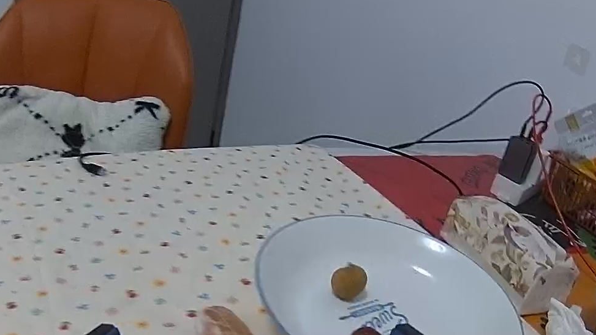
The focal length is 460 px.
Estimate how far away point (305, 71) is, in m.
1.408
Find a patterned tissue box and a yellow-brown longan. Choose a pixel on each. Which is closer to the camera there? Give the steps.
Patterned tissue box: at (506, 247), depth ≈ 37.9 cm
Yellow-brown longan: at (349, 282), depth ≈ 33.1 cm
Comparison: 33.1 < 37.9
Closer to the camera: yellow-brown longan
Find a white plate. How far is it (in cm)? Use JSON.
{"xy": [445, 254], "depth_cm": 37.0}
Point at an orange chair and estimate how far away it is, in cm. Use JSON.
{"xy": [90, 57], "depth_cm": 85.0}
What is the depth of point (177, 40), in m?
0.825
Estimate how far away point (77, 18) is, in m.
0.823
